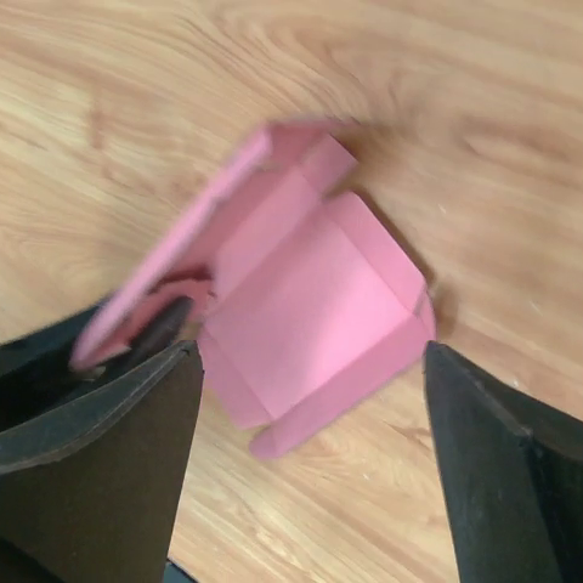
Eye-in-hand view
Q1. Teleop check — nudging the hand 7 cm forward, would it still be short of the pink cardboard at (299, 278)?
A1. yes

